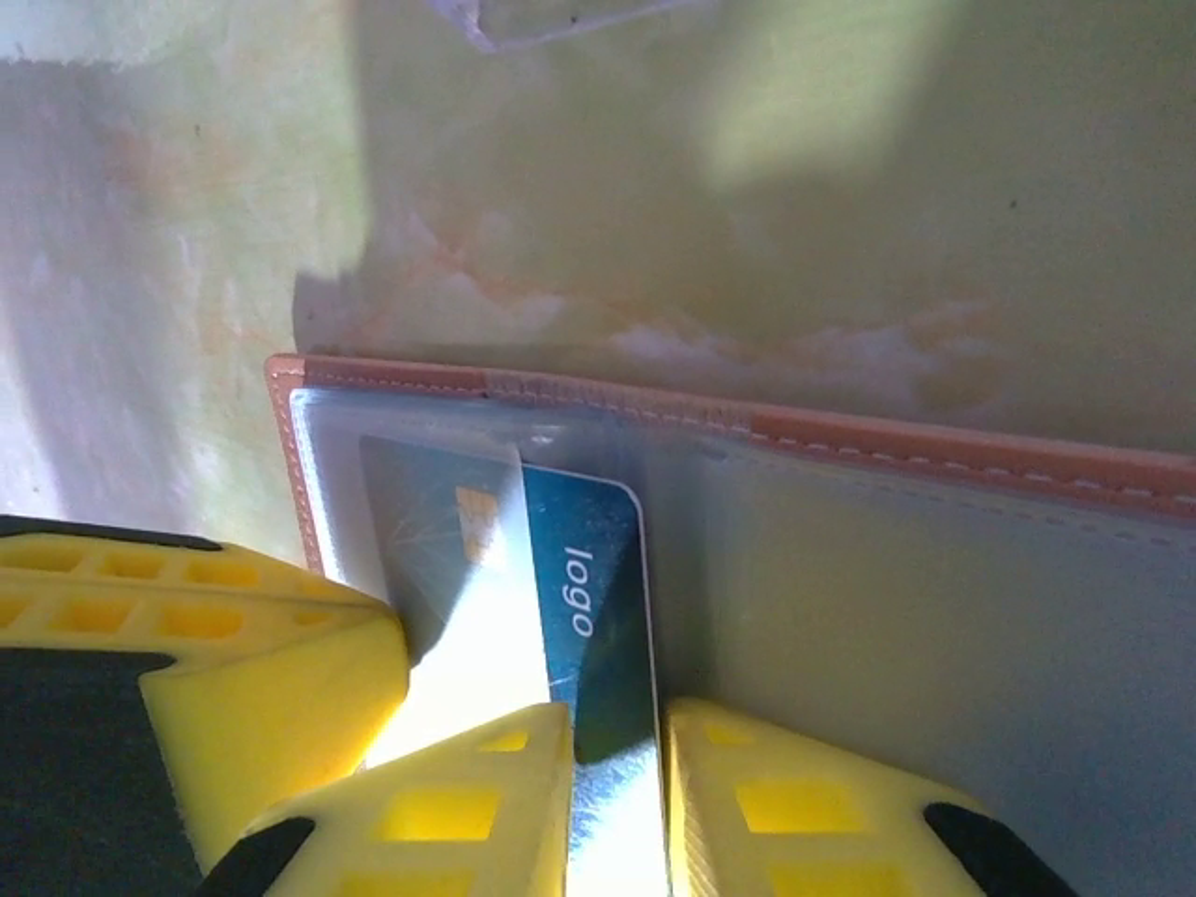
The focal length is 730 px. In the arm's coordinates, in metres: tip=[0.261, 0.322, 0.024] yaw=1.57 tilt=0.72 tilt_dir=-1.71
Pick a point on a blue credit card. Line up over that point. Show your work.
Blue credit card: pixel (589, 582)
Going straight down, the gripper lands at: (635, 718)
Gap right in the image ~ -0.008 m
Gap up in the image ~ 0.017 m
Image right, in the arm's axes = (cos(yaw), sin(yaw)) = (cos(1.57), sin(1.57)) = (0.001, 1.000)
Image up, in the arm's axes = (-sin(yaw), cos(yaw)) = (-1.000, 0.001)
Move = gap right * image right + gap up * image up = -0.008 * (0.001, 1.000) + 0.017 * (-1.000, 0.001) = (-0.017, -0.008) m
New position = tip + move = (0.261, 0.322) + (-0.017, -0.008) = (0.244, 0.314) m
Length of the move = sqrt((-0.017)**2 + (-0.008)**2) = 0.019 m
Lined up to begin with (within 0.02 m)? 0.019 < 0.02, so yes
